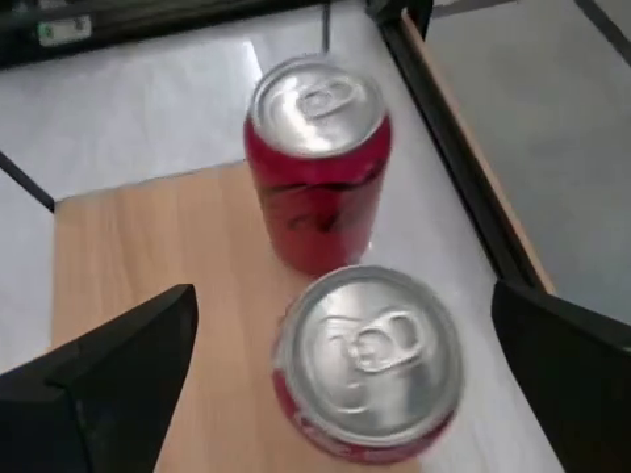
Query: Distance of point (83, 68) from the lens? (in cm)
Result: 43.3cm
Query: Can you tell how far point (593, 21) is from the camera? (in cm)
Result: 151.3cm
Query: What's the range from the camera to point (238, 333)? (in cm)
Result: 26.2cm
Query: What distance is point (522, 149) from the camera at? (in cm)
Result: 126.9cm
